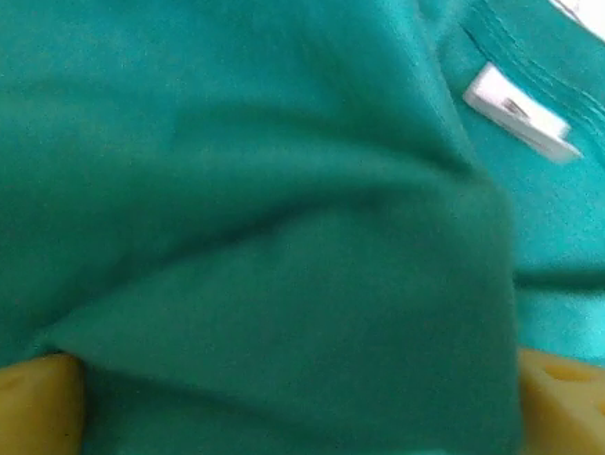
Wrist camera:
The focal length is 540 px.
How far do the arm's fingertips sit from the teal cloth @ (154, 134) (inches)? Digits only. 2
